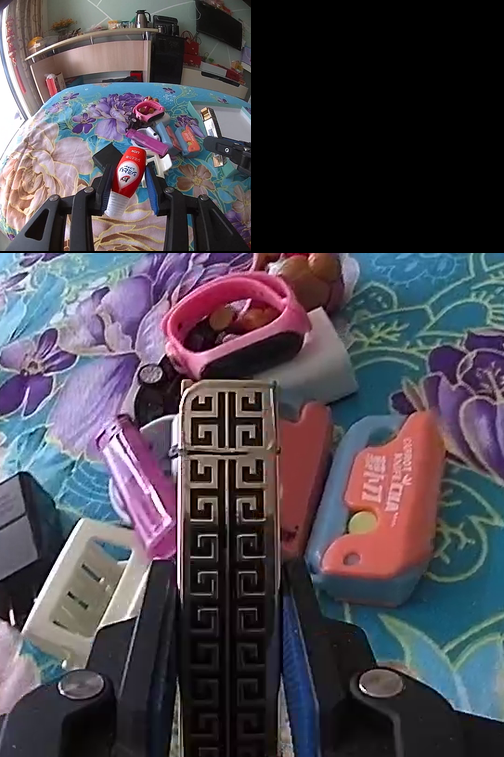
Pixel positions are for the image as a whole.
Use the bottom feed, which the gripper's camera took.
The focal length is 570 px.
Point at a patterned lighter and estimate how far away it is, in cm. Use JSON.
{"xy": [230, 573], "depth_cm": 10.7}
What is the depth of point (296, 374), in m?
0.24
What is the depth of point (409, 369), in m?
0.25
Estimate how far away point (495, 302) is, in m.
0.25
